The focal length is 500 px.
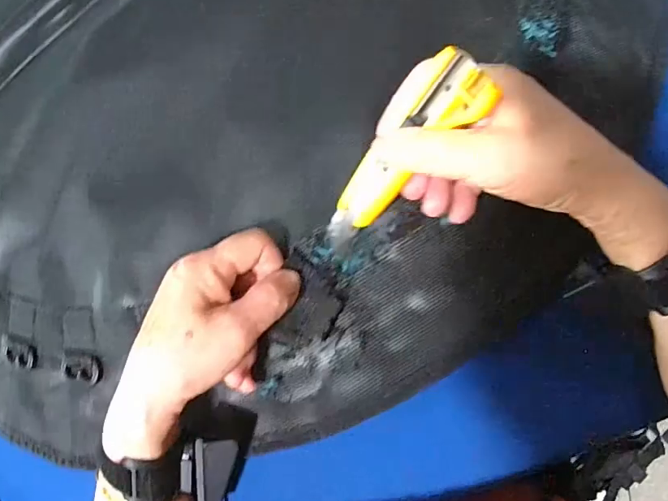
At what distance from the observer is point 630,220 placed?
0.740ft

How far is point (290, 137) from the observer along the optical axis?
1.138 ft

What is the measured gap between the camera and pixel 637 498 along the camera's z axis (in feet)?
3.02

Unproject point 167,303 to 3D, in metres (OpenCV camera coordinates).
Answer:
(-0.097, 0.029, 0.279)

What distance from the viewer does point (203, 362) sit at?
267 millimetres

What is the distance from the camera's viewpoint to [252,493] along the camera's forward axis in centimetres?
33.5

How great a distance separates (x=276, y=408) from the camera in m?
0.34

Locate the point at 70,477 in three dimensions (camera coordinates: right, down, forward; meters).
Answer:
(-0.232, 0.183, 0.351)

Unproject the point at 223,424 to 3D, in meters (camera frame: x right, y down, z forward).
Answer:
(-0.082, 0.122, 0.337)

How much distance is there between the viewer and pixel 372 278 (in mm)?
336

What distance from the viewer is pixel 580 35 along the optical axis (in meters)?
0.33

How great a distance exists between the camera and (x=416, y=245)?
33.5 centimetres
